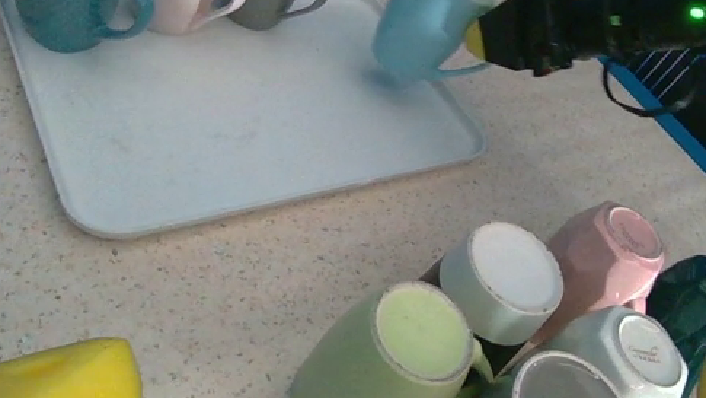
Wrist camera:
To retreat from the tray @ x=168, y=131, should a gripper at the image's centre head right or left in the picture?
right
Sideways bump of the green mug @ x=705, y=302 with the gripper: leading edge is left or right, camera view?
right
Should a centred tool travel towards or away from the left side of the frame to grab the green mug?
away from
